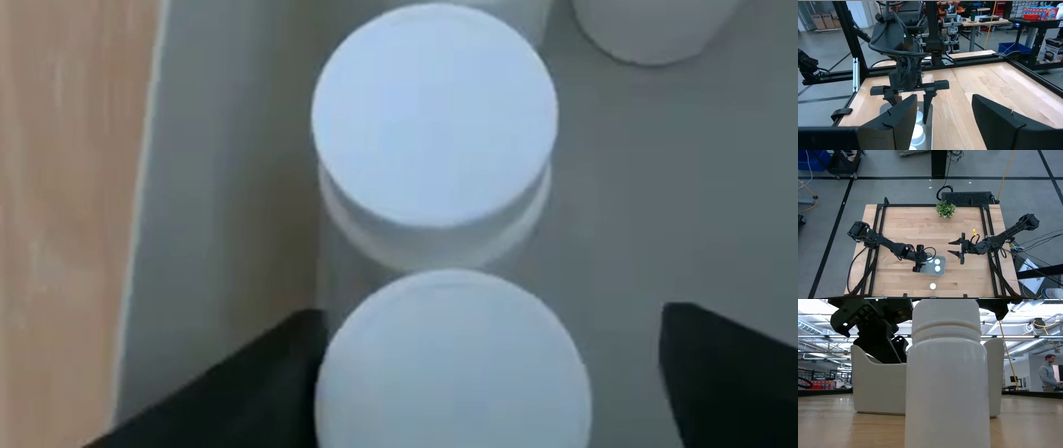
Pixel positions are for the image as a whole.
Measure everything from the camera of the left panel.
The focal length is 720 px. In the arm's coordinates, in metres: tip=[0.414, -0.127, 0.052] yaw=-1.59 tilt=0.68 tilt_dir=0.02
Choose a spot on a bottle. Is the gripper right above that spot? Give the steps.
Bottle: at (452, 394)
Spot straight below the gripper: (489, 328)
Error right in the image ~ -0.006 m
Error up in the image ~ -0.012 m
Image right, in the arm's axes = (cos(yaw), sin(yaw)) = (cos(-1.59), sin(-1.59)) = (-0.019, -1.000)
Image up, in the arm's axes = (-sin(yaw), cos(yaw)) = (1.000, -0.019)
Move = error right * image right + error up * image up = -0.006 * (-0.019, -1.000) + (-0.012) * (1.000, -0.019) = (-0.012, 0.006) m
Goal = tip + move = (0.414, -0.127) + (-0.012, 0.006) = (0.402, -0.121) m
Length of the move = sqrt((-0.012)**2 + 0.006**2) = 0.013 m
Lined up (within 0.02 m)? 0.013 < 0.02, so yes
